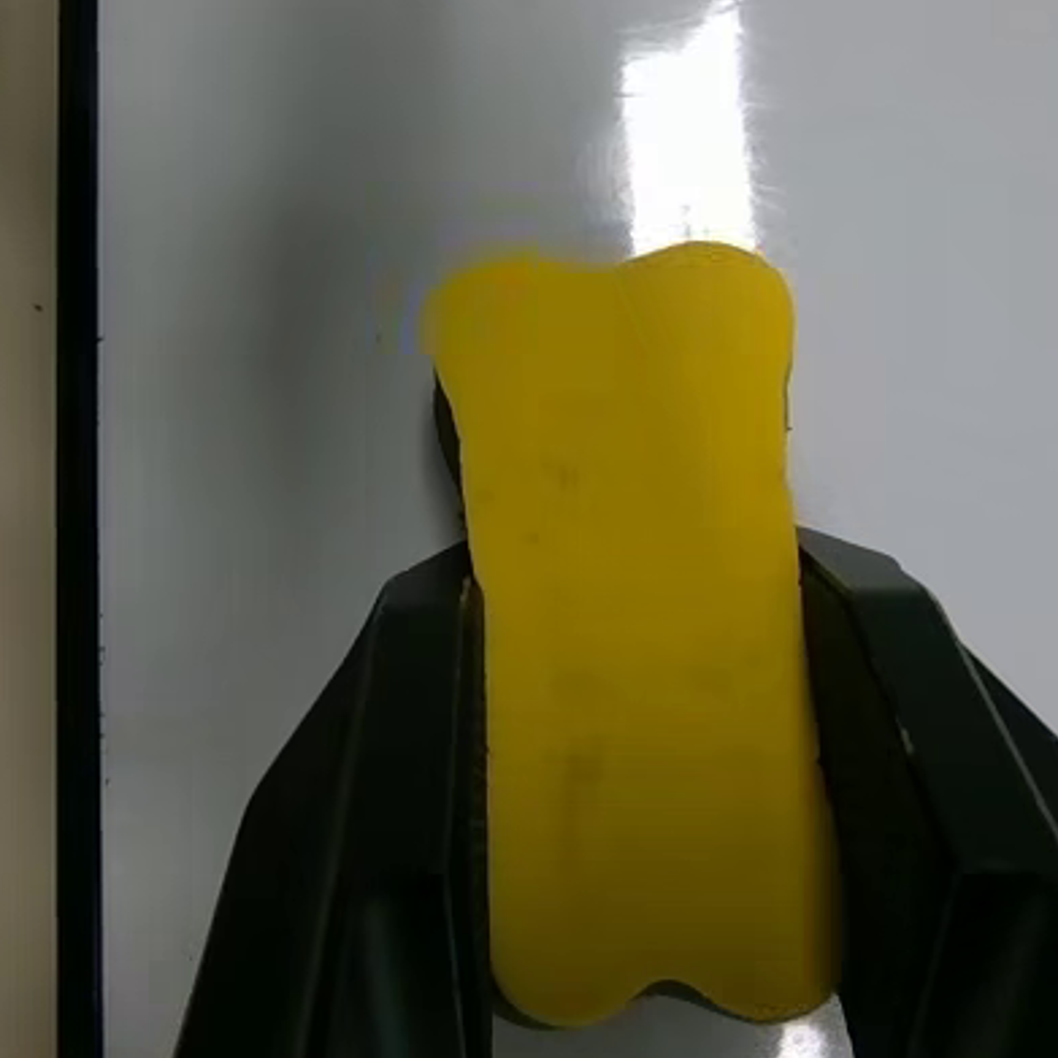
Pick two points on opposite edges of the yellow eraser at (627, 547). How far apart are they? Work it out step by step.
Physical size ≈ 6.0 cm
Endpoints: (606, 262), (660, 983)
Apparent size = √((660 - 606)² + (983 - 262)²) = 723 px
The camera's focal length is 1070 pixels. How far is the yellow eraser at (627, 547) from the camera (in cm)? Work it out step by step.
Distance = focal length × physical size / apparent size = 1070 × 6.0 / 723 = 8.9 cm
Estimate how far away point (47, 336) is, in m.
0.114
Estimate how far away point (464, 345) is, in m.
0.094
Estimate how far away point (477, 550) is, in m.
0.087
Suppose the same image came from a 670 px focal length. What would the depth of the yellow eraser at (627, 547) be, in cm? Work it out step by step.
Distance = focal length × physical size / apparent size = 670 × 6.0 / 723 = 5.6 cm
